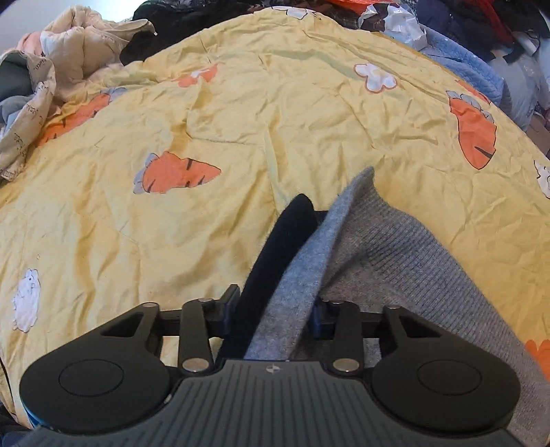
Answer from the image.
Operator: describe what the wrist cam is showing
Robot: A black gripper is over a bunched-up piece of grey and black fabric lying on a yellowish patterned cloth, with more fabric around the edges.
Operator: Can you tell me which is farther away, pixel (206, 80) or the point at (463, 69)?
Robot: The more distant is the point at (463, 69).
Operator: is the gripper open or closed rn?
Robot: The gripper is open, with its two fingers apart.
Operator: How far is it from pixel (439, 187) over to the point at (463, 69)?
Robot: Roughly 16.9 inches.
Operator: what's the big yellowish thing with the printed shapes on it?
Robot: It's a piece of patterned cloth, like a blanket or bedsheet.
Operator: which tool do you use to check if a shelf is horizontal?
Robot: A spirit level
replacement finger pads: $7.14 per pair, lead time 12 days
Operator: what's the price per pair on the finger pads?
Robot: The finger pads are $7.14 per pair.
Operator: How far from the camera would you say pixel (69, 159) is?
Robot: 10.0 inches or so.
